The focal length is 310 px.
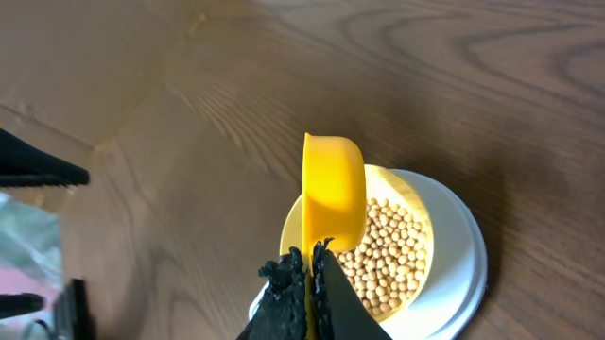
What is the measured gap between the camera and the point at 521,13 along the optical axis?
31.5 cm

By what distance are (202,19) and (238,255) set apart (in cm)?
70.3

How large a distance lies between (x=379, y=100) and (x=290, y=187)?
152 mm

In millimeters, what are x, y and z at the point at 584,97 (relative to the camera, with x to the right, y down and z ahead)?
(235, -58, 250)

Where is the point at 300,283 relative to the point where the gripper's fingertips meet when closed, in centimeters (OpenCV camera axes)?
(0.0, -0.6, -1.7)

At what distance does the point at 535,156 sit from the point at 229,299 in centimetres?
34.4

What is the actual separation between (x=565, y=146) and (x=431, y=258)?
162 millimetres

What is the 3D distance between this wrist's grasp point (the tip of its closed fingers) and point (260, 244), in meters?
0.290

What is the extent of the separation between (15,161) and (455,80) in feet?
1.269

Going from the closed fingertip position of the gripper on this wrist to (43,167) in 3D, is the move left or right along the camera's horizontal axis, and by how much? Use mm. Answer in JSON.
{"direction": "left", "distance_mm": 177}

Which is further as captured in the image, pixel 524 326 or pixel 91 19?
pixel 91 19

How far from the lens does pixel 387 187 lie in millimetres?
234

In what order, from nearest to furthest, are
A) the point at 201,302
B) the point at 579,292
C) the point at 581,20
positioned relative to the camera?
the point at 579,292
the point at 581,20
the point at 201,302

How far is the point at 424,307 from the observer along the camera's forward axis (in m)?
0.215

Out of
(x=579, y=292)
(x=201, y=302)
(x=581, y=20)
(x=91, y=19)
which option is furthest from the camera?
(x=91, y=19)

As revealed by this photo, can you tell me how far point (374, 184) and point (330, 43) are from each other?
0.307 metres

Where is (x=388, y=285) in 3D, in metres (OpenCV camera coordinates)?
(0.066, 0.087, 0.227)

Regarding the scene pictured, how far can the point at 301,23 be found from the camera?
0.544 m

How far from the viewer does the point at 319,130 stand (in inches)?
15.90

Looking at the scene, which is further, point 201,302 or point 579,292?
point 201,302

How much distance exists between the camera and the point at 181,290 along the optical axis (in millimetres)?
417

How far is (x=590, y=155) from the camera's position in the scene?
0.760ft

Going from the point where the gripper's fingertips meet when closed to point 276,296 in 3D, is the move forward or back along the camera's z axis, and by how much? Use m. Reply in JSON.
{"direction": "back", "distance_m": 0.022}

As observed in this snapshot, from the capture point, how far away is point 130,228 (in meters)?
0.563

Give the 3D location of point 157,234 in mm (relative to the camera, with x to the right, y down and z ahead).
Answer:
(-236, 110, 507)

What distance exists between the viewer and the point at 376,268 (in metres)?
0.236

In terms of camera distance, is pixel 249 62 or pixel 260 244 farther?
pixel 249 62
